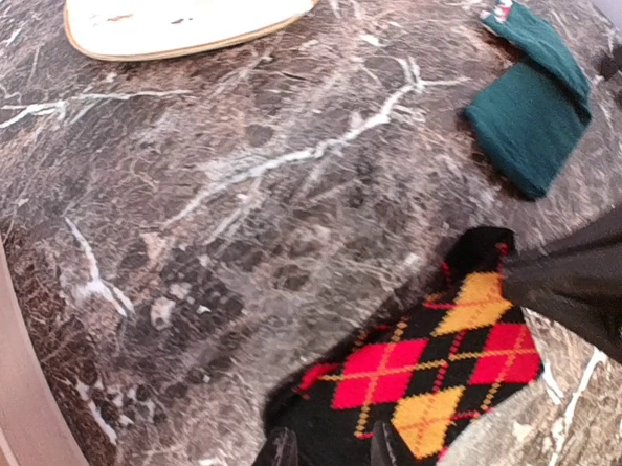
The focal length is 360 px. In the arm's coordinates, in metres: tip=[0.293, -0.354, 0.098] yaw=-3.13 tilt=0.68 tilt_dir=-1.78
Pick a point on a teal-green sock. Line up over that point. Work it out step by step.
Teal-green sock: pixel (534, 109)
Spot straight below the gripper: (305, 397)
Error right in the picture ≈ 0.176 m
Error up in the picture ≈ 0.188 m
Picture right, in the arm's axes = (cos(yaw), sin(yaw)) = (cos(-3.13), sin(-3.13)) = (-1.000, -0.012)
Picture up, in the arm's axes = (-sin(yaw), cos(yaw)) = (0.012, -1.000)
Move = error right × picture right + error up × picture up = 0.176 × (-1.000, -0.012) + 0.188 × (0.012, -1.000) = (-0.174, -0.190) m
Target = tip + move = (0.293, -0.354) + (-0.174, -0.190) = (0.119, -0.544) m
Distance to move = √((-0.174)² + (-0.190)²) = 0.258 m
Lined up before moving (within 0.02 m)? 0.258 ≥ 0.02, so no
